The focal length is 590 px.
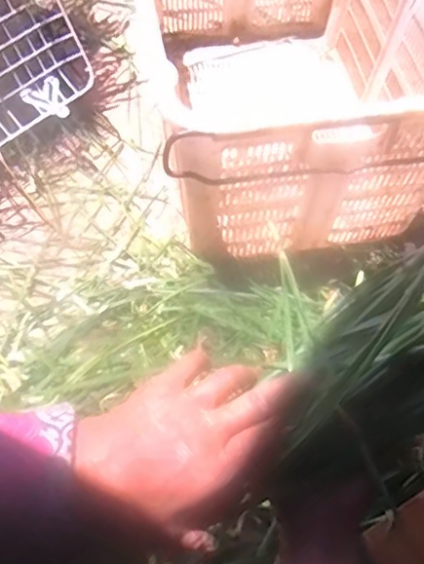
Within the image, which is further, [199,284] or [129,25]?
[129,25]

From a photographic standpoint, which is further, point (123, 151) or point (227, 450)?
point (123, 151)

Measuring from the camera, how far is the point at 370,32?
1.268 m

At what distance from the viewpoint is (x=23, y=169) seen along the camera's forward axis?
3.762 ft

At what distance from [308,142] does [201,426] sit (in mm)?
540

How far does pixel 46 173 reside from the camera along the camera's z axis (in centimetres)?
114.5

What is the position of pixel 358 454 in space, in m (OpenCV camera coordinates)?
(0.101, 0.120, 0.404)

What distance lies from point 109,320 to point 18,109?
41.1cm

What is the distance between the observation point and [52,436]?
325mm

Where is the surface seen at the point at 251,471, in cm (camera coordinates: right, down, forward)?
(2.5, 12.1, 37.3)

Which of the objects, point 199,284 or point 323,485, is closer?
point 323,485

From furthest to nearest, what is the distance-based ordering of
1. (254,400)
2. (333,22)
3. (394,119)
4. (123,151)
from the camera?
1. (333,22)
2. (123,151)
3. (394,119)
4. (254,400)

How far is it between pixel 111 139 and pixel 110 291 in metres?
0.366

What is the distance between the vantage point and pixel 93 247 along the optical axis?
3.482 ft

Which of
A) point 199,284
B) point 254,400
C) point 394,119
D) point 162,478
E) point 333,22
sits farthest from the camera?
point 333,22

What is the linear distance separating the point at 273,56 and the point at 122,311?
28.60 inches

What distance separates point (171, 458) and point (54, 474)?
0.217 feet

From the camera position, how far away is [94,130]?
47.59 inches

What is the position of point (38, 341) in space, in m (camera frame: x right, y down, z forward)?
(-0.275, 0.095, 0.942)

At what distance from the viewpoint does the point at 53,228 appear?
1.087m

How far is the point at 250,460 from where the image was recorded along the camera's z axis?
0.365 metres

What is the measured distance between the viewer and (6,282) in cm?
101.3

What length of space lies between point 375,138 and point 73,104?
662mm
